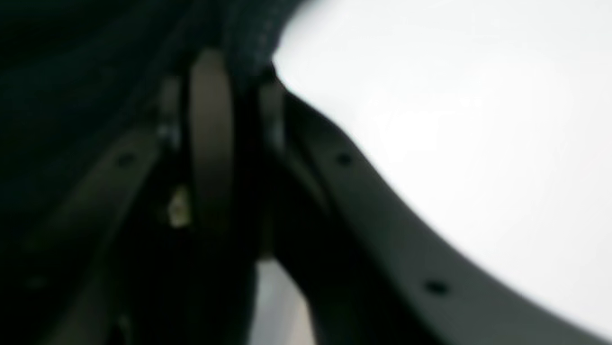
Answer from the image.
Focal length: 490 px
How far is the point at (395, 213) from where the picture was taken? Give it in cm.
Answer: I'd estimate 7.2cm.
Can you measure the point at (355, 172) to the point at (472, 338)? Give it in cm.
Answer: They're about 3.2cm apart.
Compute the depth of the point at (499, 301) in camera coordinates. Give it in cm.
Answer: Looks like 5.9cm.
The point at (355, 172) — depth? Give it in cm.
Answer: It's 8.0cm away.
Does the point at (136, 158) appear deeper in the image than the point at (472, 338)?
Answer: yep
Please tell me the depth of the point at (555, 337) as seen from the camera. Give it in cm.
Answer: Around 5.6cm.
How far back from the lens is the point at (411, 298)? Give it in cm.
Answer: Somewhere near 5.8cm.
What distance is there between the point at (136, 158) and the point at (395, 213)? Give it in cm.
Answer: Around 4.3cm, point to point.
